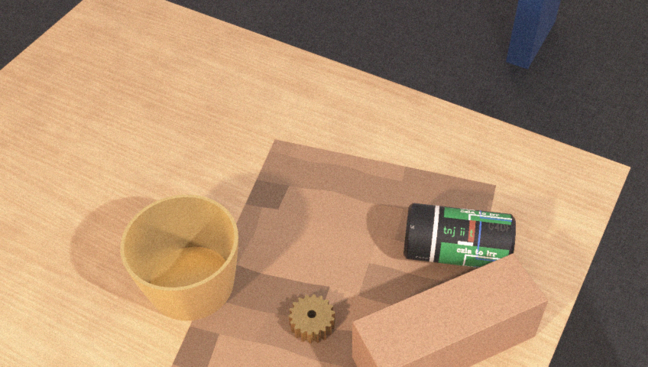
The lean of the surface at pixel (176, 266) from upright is 90°.
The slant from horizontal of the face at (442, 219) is 3°.
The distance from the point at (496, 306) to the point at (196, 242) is 360 mm.
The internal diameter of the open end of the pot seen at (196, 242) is 120 mm.
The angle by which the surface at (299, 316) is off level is 0°.
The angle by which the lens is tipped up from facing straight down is 39°.
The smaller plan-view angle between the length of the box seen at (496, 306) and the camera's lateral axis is 25°.
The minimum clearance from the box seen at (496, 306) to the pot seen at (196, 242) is 146 mm.
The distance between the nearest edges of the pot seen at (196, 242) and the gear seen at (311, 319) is 72 mm.
